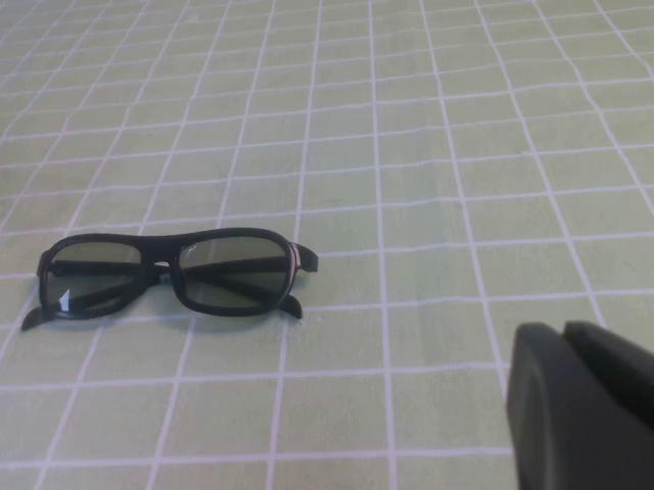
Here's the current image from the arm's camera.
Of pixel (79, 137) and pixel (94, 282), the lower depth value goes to pixel (94, 282).
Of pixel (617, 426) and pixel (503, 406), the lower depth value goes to pixel (617, 426).
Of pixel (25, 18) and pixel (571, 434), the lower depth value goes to pixel (571, 434).
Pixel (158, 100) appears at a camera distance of 53.8 cm.
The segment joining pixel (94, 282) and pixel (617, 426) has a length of 31.8 cm.
